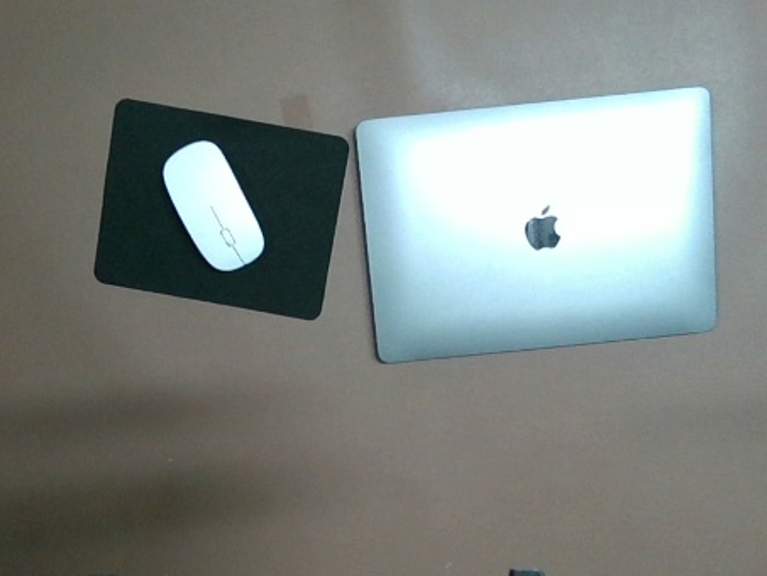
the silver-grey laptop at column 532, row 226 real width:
21.0cm.
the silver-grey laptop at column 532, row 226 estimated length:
30.1cm.
